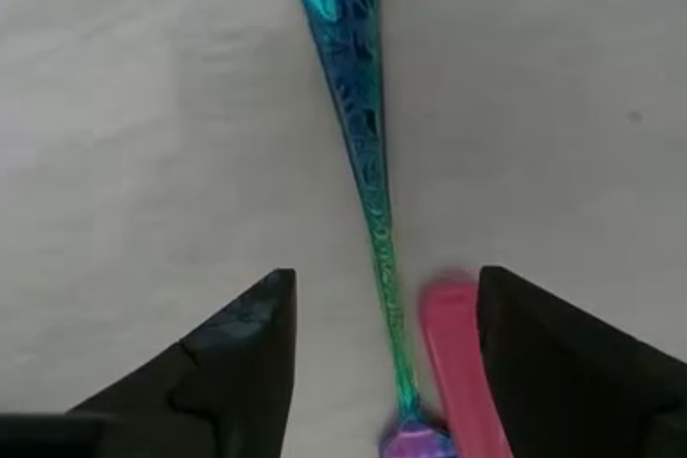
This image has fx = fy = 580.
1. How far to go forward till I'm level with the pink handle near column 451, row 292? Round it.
About 3 centimeters
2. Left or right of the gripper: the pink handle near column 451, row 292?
Right
